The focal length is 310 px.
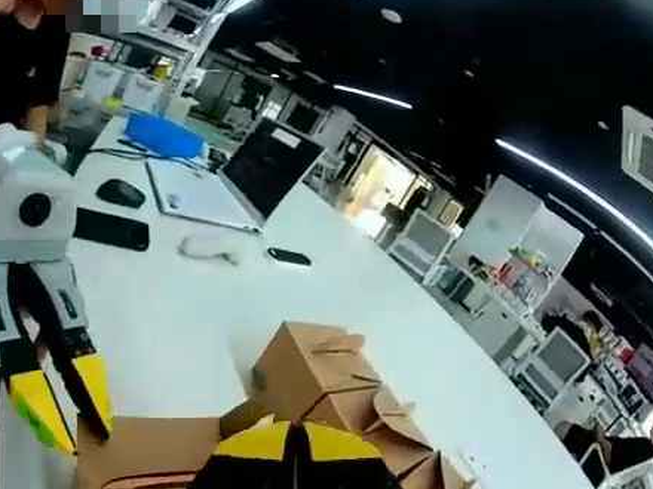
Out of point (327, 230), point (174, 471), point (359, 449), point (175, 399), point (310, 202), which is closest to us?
point (359, 449)

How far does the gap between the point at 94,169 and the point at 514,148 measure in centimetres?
457.5

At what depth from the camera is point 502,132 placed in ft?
11.71

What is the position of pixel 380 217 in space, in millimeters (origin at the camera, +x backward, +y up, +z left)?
(-5577, 503, -979)

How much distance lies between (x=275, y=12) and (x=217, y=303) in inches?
187.27

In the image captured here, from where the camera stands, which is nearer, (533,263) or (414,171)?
(533,263)

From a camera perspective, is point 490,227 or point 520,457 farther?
point 490,227

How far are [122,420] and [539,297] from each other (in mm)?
4193

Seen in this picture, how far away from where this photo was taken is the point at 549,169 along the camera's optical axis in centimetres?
327.2

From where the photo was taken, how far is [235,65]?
16.612 ft

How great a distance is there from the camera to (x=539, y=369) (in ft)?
6.40

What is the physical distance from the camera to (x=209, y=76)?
16.474 ft

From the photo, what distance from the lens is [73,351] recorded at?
12.5 cm

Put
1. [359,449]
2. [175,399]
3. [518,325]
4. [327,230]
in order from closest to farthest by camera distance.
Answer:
[359,449] → [175,399] → [327,230] → [518,325]

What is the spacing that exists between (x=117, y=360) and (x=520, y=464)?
72.7cm

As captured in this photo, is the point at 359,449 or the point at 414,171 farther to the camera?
the point at 414,171

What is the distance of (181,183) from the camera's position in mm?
731

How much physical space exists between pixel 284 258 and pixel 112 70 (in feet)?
6.41

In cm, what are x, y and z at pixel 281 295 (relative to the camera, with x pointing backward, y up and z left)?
(-54.0, -9.0, 7.9)

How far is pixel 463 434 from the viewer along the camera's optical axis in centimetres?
43.8

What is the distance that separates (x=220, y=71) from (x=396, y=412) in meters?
6.22

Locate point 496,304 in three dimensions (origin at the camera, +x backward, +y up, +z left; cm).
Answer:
(-290.6, -58.2, -181.0)

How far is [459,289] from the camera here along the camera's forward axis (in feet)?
14.09
